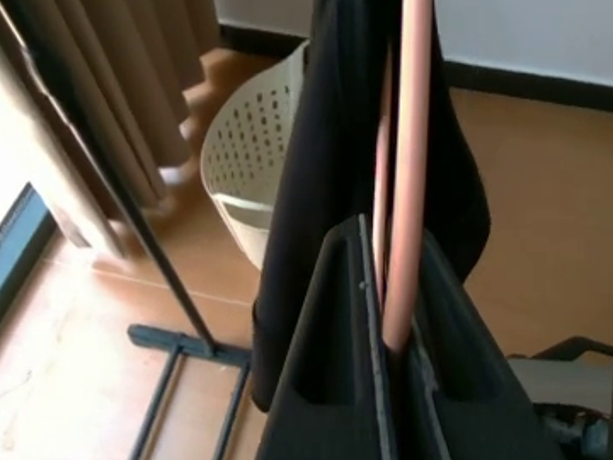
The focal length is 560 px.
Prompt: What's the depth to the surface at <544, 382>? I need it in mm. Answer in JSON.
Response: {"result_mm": 928}

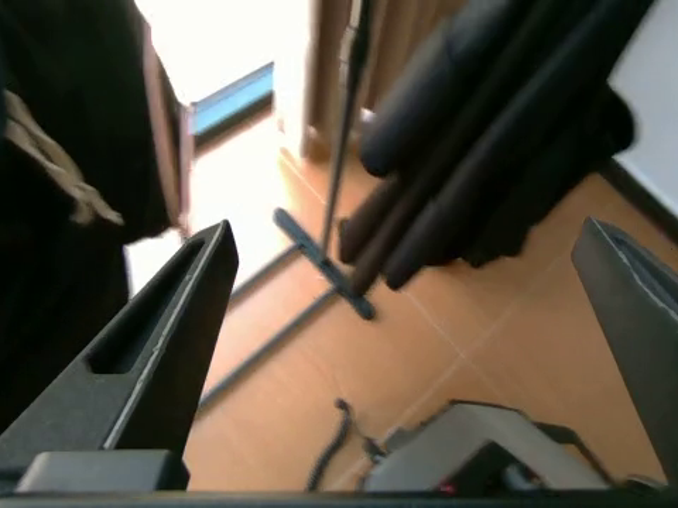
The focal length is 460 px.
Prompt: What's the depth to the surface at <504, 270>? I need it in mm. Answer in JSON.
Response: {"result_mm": 1397}

